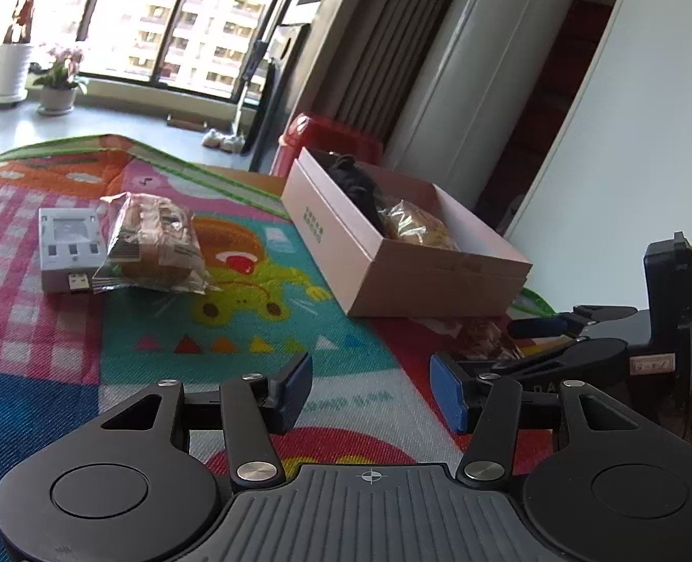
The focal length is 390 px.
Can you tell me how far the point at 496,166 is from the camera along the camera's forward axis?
121.7cm

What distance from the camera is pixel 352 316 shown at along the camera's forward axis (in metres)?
0.293

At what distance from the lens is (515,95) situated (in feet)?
3.193

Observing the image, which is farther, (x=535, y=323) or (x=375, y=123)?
(x=375, y=123)

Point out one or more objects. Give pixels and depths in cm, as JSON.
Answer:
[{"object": "wrapped bread roll", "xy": [155, 246], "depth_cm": 21.1}, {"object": "box", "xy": [420, 266], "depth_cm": 28.7}, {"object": "mat", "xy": [127, 328], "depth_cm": 19.5}, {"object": "red packet", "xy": [477, 333], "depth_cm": 34.3}, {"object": "USB plug", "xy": [79, 282], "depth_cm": 18.6}]

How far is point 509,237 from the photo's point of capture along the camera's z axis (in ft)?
3.136

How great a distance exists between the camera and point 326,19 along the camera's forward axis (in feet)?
3.360

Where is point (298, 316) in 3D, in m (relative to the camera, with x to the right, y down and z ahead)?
(-0.033, 0.025, 0.270)

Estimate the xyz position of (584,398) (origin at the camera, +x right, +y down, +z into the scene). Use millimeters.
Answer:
(60, 31, 82)

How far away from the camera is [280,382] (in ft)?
0.350

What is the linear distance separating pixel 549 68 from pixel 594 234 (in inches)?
26.35

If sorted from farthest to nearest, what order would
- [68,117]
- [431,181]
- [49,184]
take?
[68,117] → [431,181] → [49,184]

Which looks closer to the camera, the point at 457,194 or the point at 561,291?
the point at 561,291

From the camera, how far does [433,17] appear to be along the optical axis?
0.991m

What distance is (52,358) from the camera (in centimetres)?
15.2

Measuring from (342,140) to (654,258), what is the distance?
2.654 ft

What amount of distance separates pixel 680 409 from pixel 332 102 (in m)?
1.166

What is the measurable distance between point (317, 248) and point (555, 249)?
724 mm
